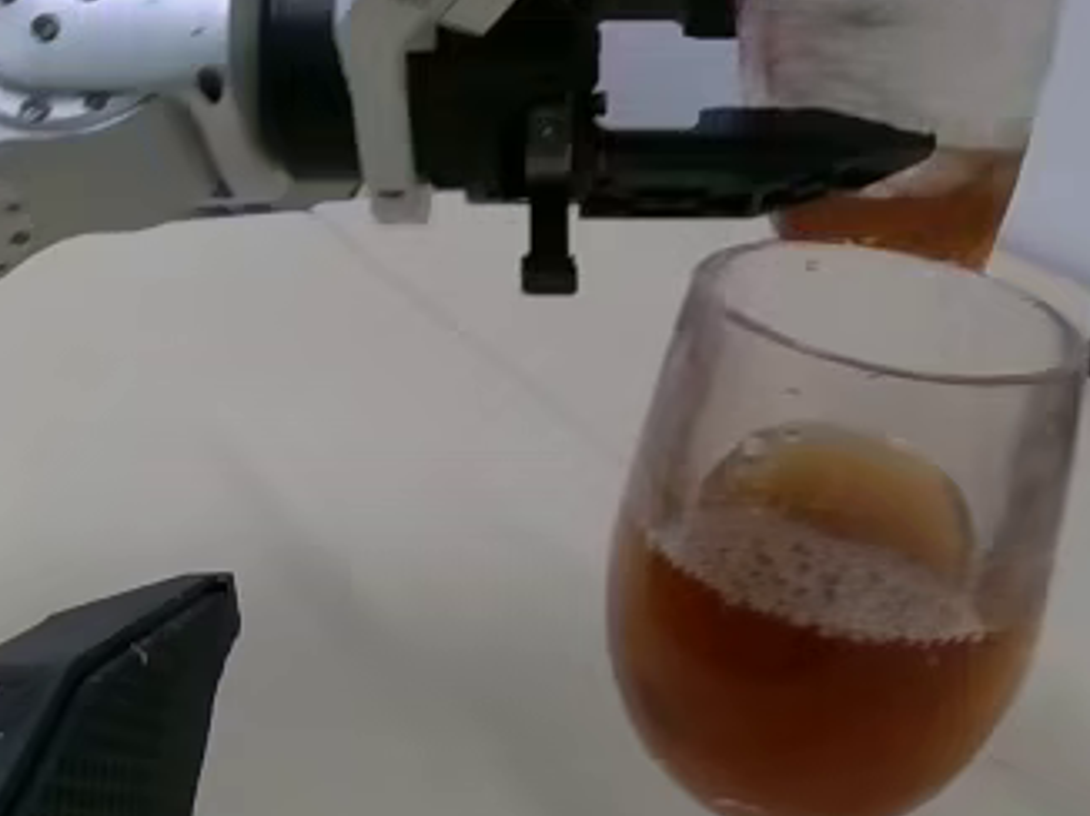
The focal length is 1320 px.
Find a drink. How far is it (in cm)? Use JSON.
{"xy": [814, 673], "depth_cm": 18.4}
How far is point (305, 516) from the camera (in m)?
0.452
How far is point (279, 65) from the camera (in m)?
0.255
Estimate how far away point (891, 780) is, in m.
0.193
